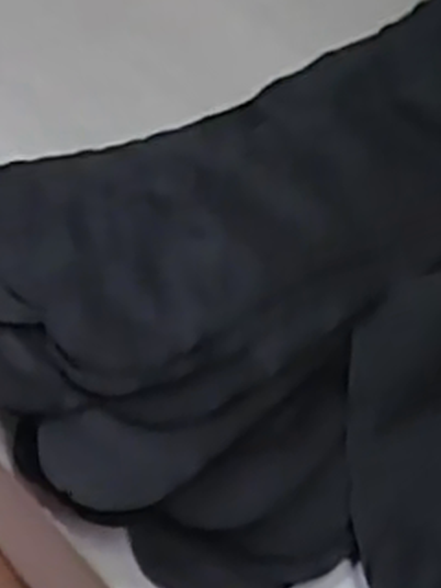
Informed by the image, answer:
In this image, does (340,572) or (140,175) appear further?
(140,175)

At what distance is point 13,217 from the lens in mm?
474

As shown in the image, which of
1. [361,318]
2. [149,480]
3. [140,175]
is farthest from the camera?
[140,175]

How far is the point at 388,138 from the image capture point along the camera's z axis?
1.586 ft

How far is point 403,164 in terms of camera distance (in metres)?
0.476

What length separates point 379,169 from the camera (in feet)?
1.548

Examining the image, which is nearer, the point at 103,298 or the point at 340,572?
the point at 340,572

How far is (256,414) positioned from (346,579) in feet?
0.228

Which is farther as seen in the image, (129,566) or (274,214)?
(274,214)

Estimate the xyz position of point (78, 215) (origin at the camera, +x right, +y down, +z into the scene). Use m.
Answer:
(-0.062, -0.034, 0.468)

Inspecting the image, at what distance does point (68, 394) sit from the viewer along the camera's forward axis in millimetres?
400

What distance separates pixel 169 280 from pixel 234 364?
1.99 inches

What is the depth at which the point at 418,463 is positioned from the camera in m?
0.398

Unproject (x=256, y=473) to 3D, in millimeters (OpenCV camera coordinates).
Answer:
(13, 66, 386)

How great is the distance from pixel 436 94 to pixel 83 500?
0.260 metres

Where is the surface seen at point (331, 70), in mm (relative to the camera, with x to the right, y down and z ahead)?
(54, -107, 520)

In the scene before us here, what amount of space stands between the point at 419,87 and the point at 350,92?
0.110 ft

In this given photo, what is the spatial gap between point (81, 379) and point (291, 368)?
0.080 metres

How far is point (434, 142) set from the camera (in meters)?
0.487

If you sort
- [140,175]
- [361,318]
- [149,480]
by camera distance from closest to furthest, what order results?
[149,480] < [361,318] < [140,175]

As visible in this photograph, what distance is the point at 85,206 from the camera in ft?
1.558

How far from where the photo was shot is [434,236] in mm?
454

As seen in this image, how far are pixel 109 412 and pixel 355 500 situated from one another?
98 mm
